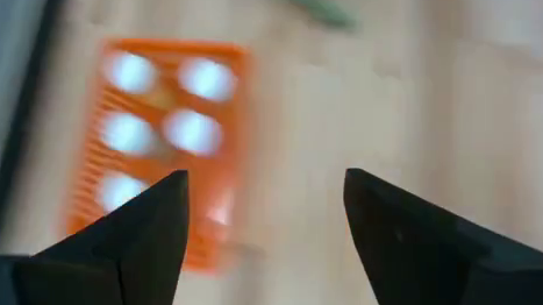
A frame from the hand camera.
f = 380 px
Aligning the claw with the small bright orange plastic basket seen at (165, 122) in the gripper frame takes 0.058 m to the left and 0.032 m down.
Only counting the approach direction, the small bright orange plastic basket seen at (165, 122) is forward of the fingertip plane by 0.141 m.
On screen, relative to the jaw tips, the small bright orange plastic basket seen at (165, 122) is higher.
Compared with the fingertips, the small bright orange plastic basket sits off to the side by 0.058 m to the left.
